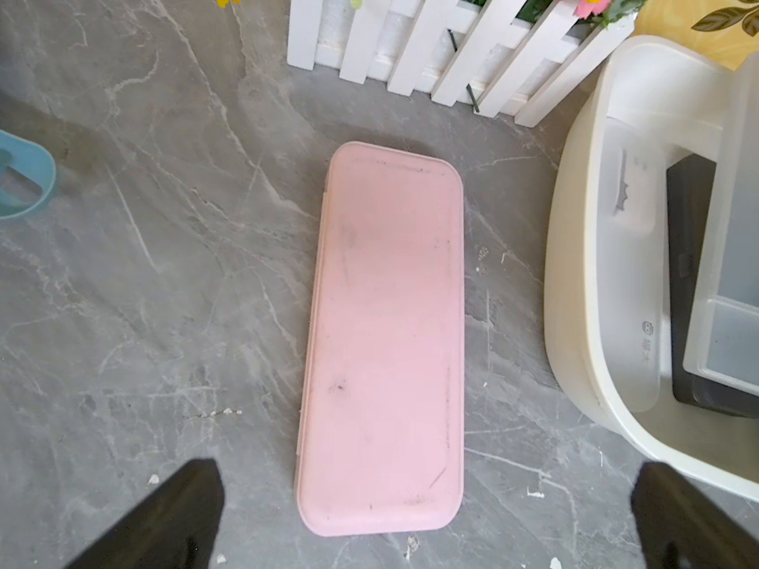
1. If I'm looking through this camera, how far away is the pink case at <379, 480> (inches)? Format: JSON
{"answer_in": 8.9}
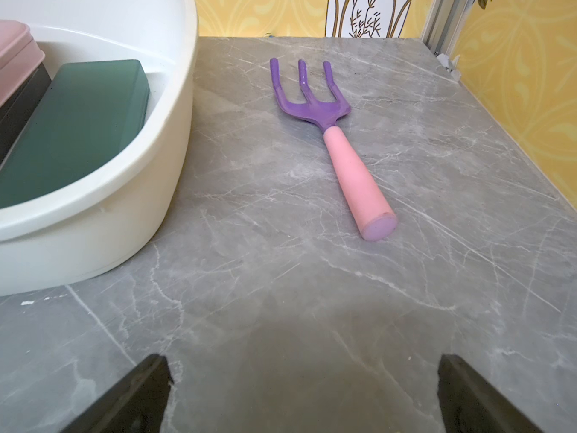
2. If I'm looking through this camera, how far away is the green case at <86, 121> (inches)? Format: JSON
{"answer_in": 8.5}
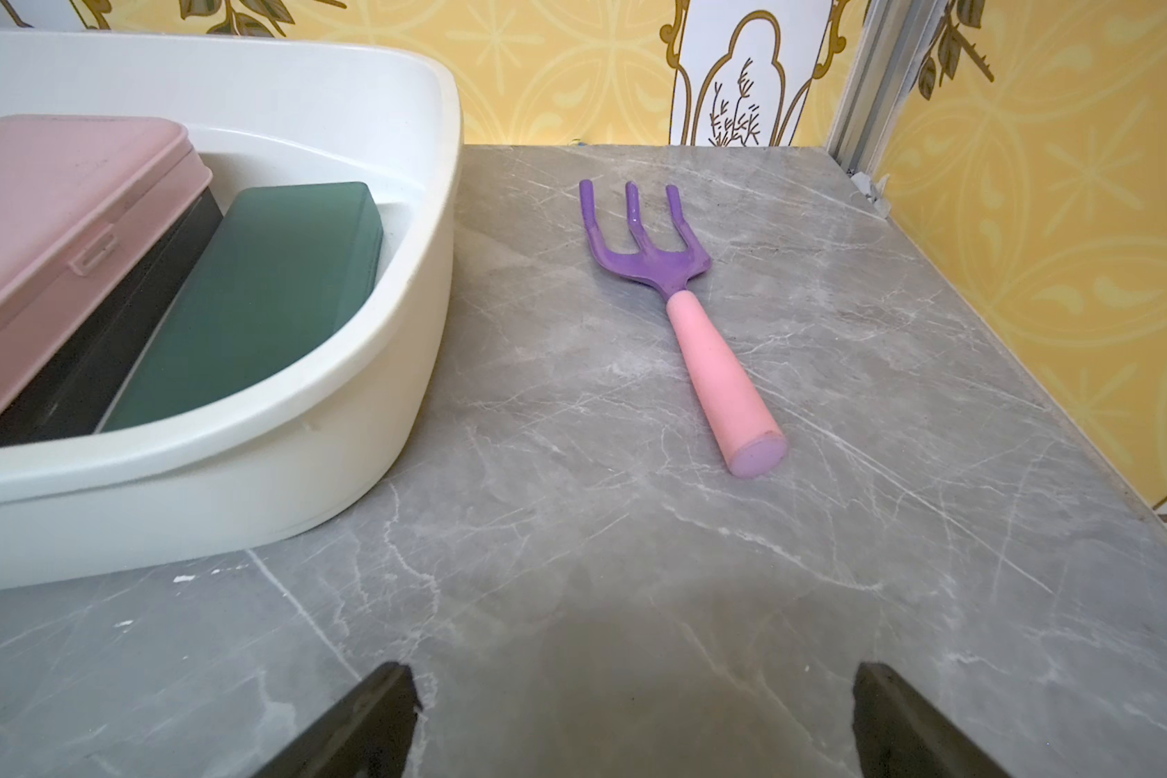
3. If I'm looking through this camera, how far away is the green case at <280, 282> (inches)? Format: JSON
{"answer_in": 8.5}
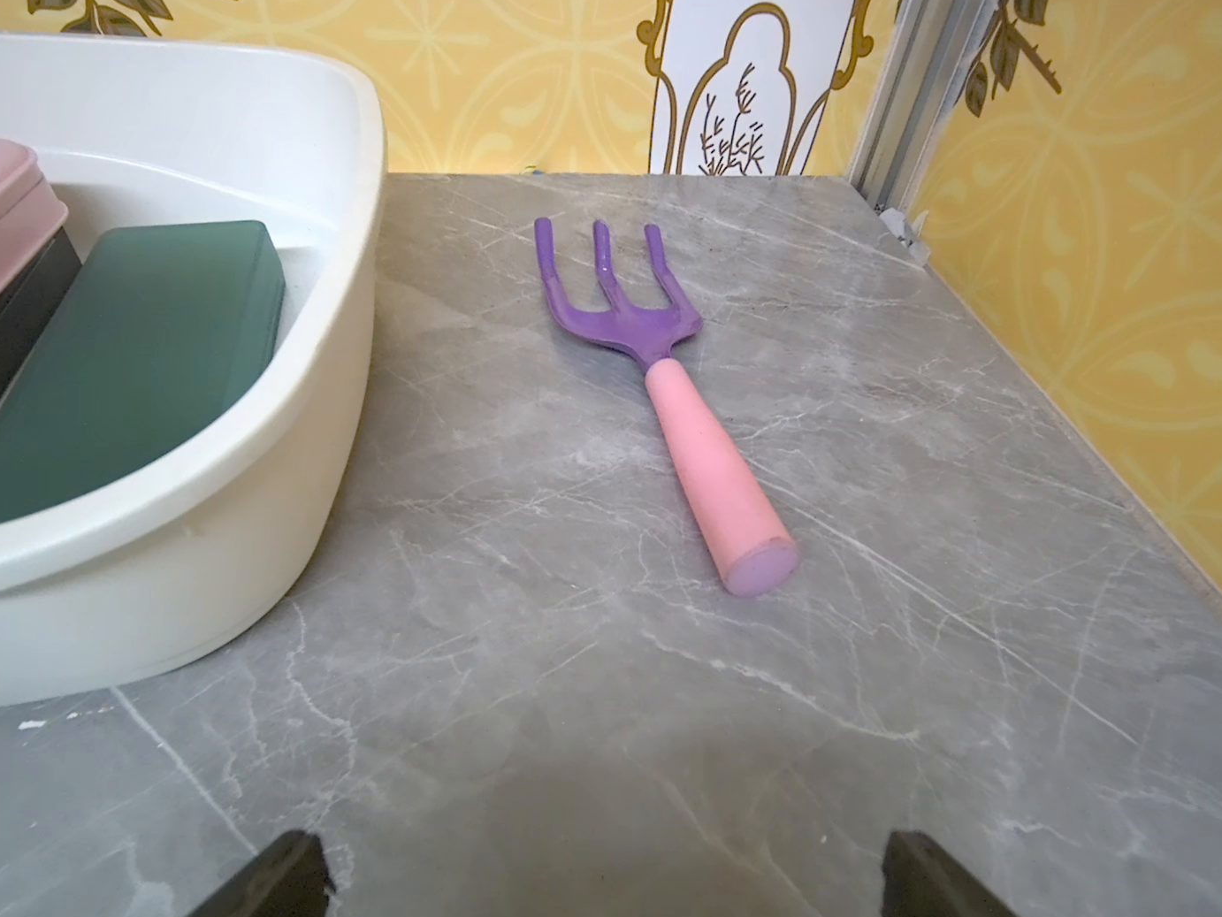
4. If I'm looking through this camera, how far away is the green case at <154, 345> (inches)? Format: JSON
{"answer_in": 8.6}
